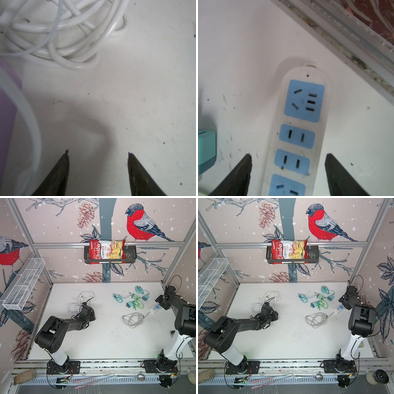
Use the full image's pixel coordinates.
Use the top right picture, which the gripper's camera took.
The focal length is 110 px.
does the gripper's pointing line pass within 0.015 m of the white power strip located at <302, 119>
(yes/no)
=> No
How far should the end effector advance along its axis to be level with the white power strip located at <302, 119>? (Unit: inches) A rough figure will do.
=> 1
